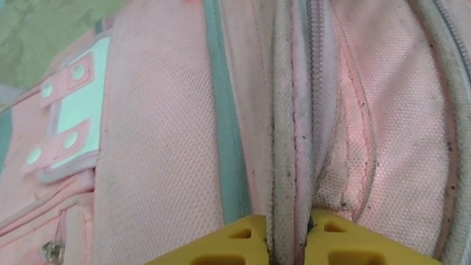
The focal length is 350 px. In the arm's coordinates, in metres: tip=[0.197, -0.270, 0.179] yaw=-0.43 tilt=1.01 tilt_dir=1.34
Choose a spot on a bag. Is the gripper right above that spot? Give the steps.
Bag: at (380, 84)
Where the gripper would land: (283, 228)
Gap right in the picture ≈ 0.030 m
Gap up in the picture ≈ 0.045 m
Picture right, in the arm's axes = (cos(yaw), sin(yaw)) = (cos(-0.43), sin(-0.43)) = (0.909, -0.417)
Picture up, in the arm's axes = (-sin(yaw), cos(yaw)) = (0.417, 0.909)
Move = gap right × picture right + gap up × picture up = 0.030 × (0.909, -0.417) + 0.045 × (0.417, 0.909) = (0.046, 0.028) m
Target = tip + move = (0.197, -0.270) + (0.046, 0.028) = (0.243, -0.242) m
Distance to move = √(0.046² + 0.028²) = 0.054 m
Lined up (within 0.02 m)? 0.054 ≥ 0.02, so no
